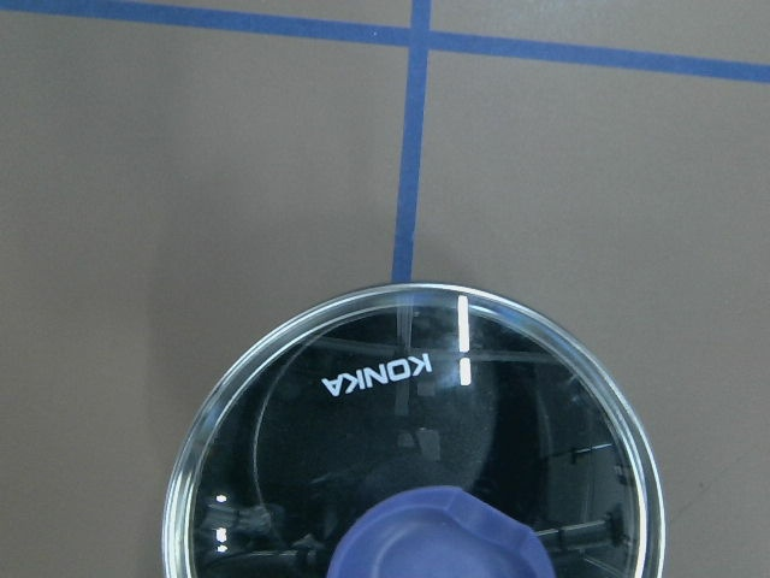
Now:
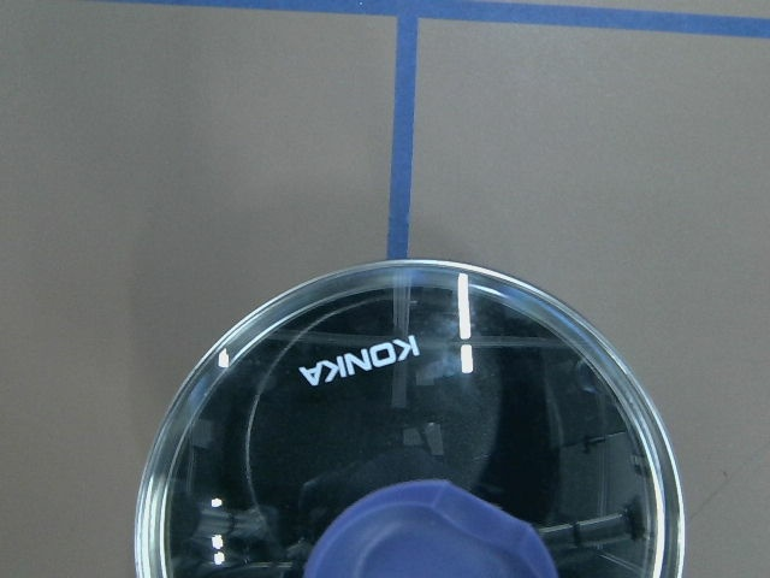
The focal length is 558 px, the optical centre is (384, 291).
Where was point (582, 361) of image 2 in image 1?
[574, 377]
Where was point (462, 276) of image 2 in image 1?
[462, 298]
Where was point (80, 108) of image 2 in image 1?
[107, 123]
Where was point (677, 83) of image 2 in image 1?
[667, 119]
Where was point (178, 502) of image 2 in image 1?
[197, 499]
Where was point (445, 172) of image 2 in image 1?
[449, 195]
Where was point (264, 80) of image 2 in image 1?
[282, 102]
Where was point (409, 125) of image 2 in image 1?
[417, 150]
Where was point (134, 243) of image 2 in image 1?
[154, 252]
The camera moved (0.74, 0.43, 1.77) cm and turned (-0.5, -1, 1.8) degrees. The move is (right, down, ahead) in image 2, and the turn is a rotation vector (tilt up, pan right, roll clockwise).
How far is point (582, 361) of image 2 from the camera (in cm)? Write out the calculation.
Same point in image 1: (574, 377)
Lens distortion: small
With the camera's turn undone = (574, 377) rotated by (0.5, 1, -1.8) degrees = (587, 366)
Shift in x = 587 − 582 = 5 px, too small to triangulate
Depth by eye ≈ 22.9 cm
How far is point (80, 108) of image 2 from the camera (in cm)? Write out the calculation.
Same point in image 1: (107, 123)
Lens distortion: small
With the camera's turn undone = (107, 123) rotated by (0.5, 1, -1.8) degrees = (113, 128)
Shift in x = 113 − 80 = 33 px
Pixels from centre = 113 − 384 = -271 px
Depth = (focal length × move right − pixels from centre × move ahead) / shift = (558 × 0.74 − (-271) × 1.77) / 33 = (412.92 − (-479.67)) / 33 = 892.59 / 33 = 27.0 cm
